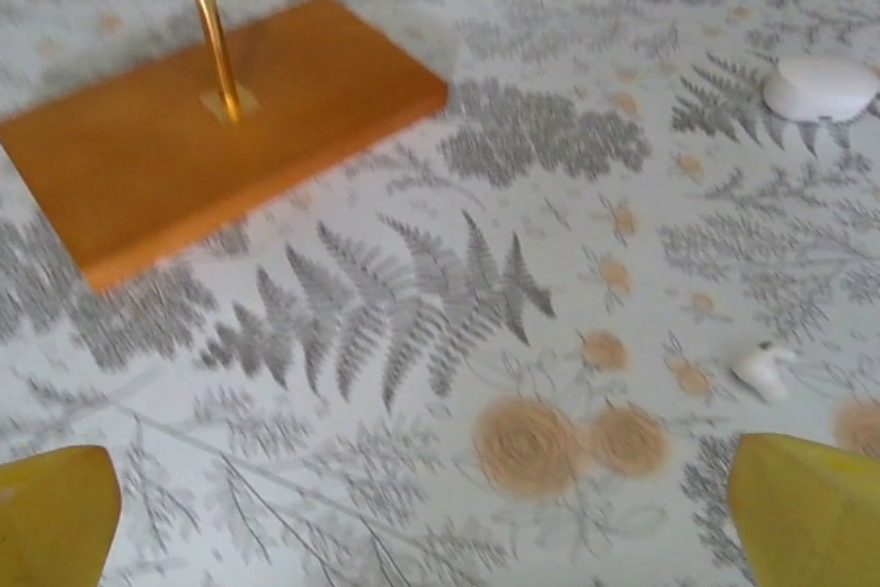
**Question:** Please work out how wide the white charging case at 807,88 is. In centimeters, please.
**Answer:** It measures about 3.8 centimeters.

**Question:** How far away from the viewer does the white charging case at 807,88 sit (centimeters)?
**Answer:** Roughly 35.1 centimeters.

